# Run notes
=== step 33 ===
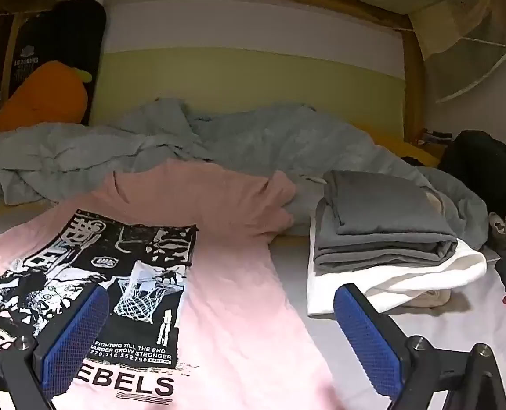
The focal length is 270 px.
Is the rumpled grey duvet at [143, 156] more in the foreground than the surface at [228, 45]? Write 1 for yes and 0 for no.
1
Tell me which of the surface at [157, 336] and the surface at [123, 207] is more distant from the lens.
the surface at [123, 207]
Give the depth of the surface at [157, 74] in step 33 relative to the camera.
960 millimetres
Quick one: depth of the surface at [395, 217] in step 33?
264 millimetres
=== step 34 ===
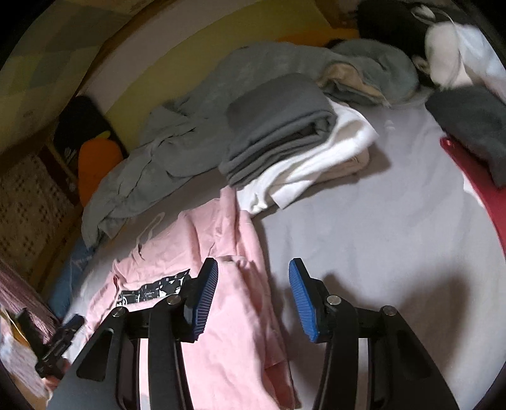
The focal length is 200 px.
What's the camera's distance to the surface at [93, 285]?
446 millimetres
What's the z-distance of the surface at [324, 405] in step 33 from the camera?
138 millimetres
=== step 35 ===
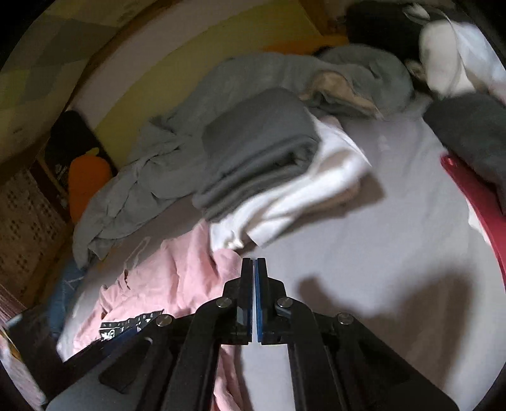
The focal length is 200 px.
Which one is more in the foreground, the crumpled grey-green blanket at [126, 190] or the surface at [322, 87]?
the surface at [322, 87]
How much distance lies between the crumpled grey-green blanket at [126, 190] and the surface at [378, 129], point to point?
775 millimetres
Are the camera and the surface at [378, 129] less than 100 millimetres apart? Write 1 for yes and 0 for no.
0
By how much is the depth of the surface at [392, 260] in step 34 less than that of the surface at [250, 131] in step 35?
60 millimetres
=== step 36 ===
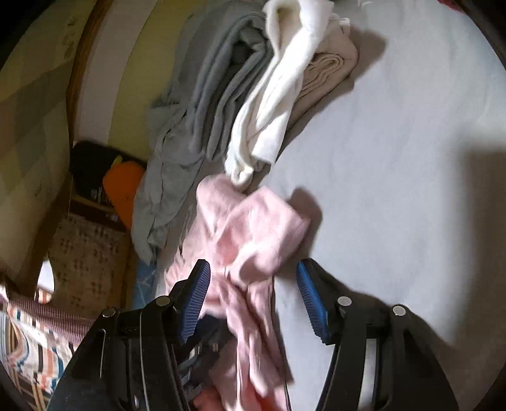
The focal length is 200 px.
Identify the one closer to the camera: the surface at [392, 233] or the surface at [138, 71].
the surface at [392, 233]
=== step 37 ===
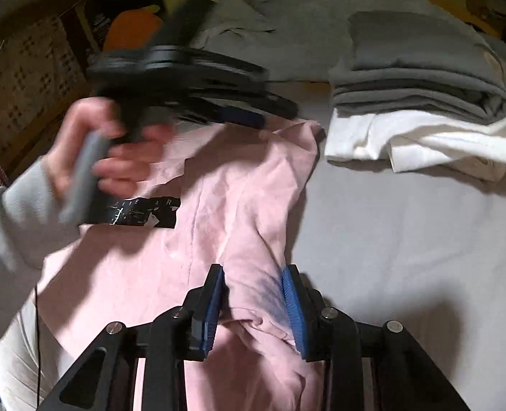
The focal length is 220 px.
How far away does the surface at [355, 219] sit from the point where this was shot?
143 millimetres
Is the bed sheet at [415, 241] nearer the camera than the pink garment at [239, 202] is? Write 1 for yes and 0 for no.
1
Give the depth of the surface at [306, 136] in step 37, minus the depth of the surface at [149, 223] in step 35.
-349 millimetres
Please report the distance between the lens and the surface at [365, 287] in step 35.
121 millimetres
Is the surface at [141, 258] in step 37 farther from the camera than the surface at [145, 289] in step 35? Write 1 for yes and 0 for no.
0
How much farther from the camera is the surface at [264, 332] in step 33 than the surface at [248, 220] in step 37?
67 millimetres
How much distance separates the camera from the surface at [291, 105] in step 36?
120 millimetres
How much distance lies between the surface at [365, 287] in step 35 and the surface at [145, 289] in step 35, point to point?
328 millimetres
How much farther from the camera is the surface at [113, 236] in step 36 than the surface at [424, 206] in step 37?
1079 millimetres
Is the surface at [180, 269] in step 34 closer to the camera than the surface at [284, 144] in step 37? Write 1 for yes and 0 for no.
0
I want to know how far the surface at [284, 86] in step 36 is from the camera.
102 millimetres
